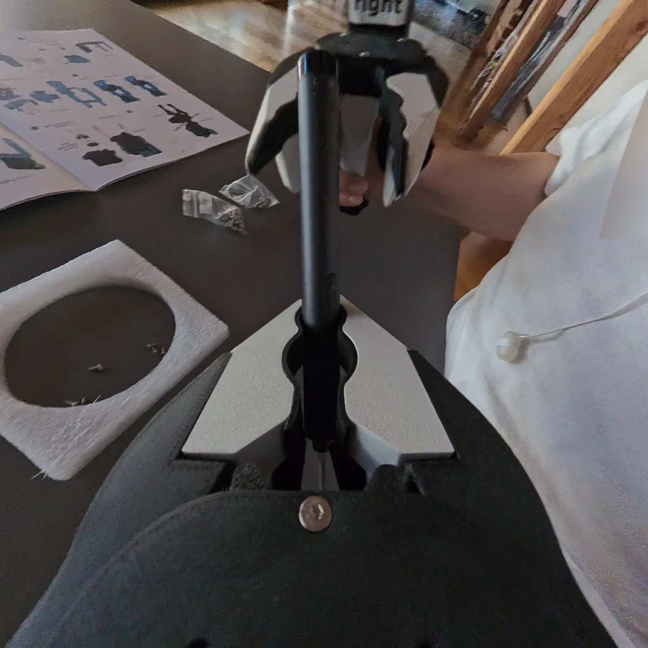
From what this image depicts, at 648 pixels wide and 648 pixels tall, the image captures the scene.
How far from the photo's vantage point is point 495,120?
4.370 meters

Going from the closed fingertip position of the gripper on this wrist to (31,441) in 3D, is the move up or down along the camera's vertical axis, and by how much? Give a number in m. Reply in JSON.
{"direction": "down", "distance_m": 0.074}

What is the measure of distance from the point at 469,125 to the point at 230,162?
15.180 ft

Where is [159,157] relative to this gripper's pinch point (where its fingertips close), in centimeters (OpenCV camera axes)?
(-17.4, -16.3, 13.6)

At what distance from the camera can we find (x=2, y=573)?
0.121m

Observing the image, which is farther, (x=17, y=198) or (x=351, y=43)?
(x=17, y=198)

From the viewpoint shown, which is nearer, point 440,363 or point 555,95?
point 440,363

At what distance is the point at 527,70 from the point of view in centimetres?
383.0

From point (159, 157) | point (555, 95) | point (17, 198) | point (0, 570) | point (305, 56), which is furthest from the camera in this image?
point (555, 95)

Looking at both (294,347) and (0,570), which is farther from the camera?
(0,570)

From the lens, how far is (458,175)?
0.959 ft

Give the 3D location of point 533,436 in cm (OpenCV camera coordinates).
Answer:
(12.5, 6.7, 16.2)

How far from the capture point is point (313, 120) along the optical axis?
99mm

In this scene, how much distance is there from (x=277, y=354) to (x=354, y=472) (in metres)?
0.123

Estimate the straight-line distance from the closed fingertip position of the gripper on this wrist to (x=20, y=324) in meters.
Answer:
0.192

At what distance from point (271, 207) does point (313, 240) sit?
0.730 ft

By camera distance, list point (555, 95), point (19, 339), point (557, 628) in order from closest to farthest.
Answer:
point (557, 628), point (19, 339), point (555, 95)

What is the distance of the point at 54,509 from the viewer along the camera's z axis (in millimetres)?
136

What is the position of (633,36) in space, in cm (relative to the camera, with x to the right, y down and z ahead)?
(155.1, -144.2, 136.3)

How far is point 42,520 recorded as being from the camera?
0.436 feet

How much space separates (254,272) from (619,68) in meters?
4.869

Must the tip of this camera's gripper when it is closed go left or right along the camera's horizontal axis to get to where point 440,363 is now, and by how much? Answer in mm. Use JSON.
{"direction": "right", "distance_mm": 108}

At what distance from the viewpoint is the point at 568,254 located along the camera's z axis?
18.4 centimetres

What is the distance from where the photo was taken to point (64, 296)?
18.9 centimetres

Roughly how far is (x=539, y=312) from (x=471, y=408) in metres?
0.156

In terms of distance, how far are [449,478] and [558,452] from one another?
0.143 meters

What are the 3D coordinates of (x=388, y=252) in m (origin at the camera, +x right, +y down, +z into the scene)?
(0.075, -0.083, 0.315)
